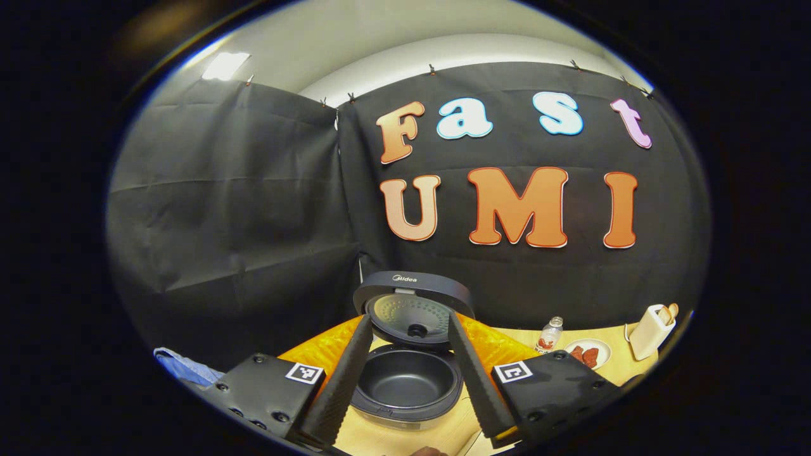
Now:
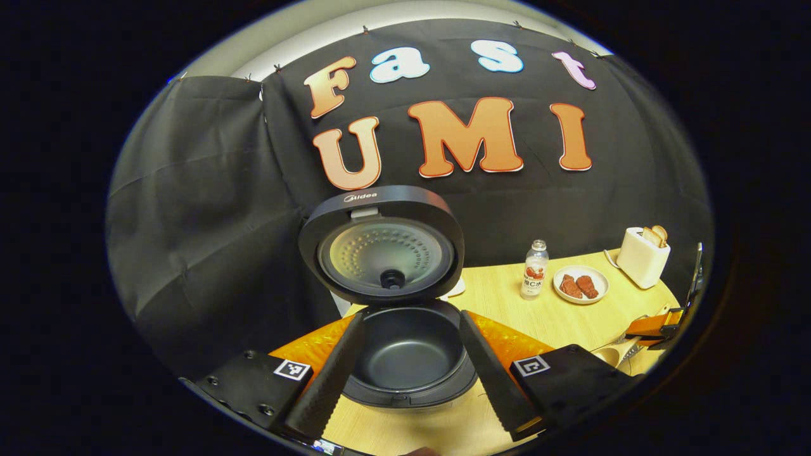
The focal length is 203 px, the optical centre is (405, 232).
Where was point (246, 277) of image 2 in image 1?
[294, 292]
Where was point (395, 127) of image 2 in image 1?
[455, 189]
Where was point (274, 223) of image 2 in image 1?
[332, 251]
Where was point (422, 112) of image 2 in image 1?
[481, 178]
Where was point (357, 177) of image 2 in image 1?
[414, 229]
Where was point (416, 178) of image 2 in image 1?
[466, 242]
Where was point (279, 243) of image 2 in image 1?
[332, 269]
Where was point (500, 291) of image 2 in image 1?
hidden
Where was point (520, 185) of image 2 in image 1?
[560, 260]
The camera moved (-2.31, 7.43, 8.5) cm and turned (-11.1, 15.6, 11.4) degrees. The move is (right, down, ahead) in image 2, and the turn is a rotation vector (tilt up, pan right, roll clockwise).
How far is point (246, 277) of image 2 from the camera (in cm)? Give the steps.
Match in image 1: (294, 292)
Lens distortion: too large to triangulate
Estimated depth ≈ 57.8 cm
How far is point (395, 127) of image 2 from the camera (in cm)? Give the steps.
Match in image 1: (455, 189)
Lens distortion: too large to triangulate
Estimated depth ≈ 63.3 cm
